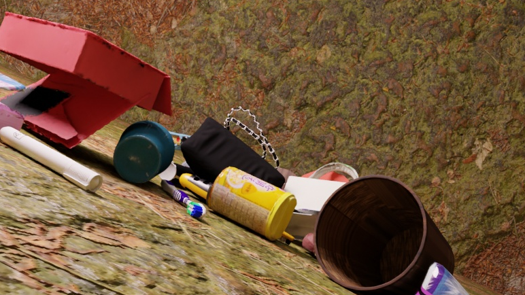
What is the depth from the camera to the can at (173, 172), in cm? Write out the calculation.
Edge pixels: (158, 176), (188, 164)
Real size parallel to the image plane ≈ 5.0 cm
Apparent size = √((188 - 158)² + (176 - 164)²) = 32 px
Focal length ≈ 620 px
Distance from the camera = focal length × real size / apparent size = 620 × 5.0 / 32 = 96.9 cm
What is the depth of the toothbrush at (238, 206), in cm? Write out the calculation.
Edge pixels: (180, 174), (288, 224)
Real size parallel to the image plane ≈ 16.8 cm
Apparent size = √((288 - 180)² + (224 - 174)²) = 119 px
Distance from the camera = focal length × real size / apparent size = 620 × 16.8 / 119 = 87.5 cm
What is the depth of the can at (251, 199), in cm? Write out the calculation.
Edge pixels: (213, 182), (290, 221)
Real size parallel to the image plane ≈ 11.4 cm
Apparent size = √((290 - 213)² + (221 - 182)²) = 86 px
Distance from the camera = focal length × real size / apparent size = 620 × 11.4 / 86 = 82.2 cm
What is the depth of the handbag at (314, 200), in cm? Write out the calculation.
Edge pixels: (343, 163), (286, 233)
Real size parallel to the image plane ≈ 13.8 cm
Apparent size = √((343 - 286)² + (233 - 163)²) = 90 px
Distance from the camera = focal length × real size / apparent size = 620 × 13.8 / 90 = 95.1 cm
